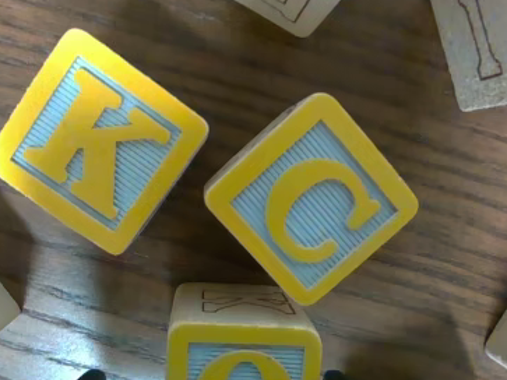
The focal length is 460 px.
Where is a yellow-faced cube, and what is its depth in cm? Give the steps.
Location: (243, 340)
Endpoints: (166, 371), (318, 378)
Size in the image = √((318 - 166)² + (378 - 371)²) = 152 px
Physical size ≈ 3.0 cm
Distance from the camera = focal length × physical size / size in the image = 460 × 3.0 / 152 = 9.1 cm
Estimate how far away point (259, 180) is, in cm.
8.2
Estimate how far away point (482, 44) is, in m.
0.09
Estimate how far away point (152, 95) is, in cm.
7.9
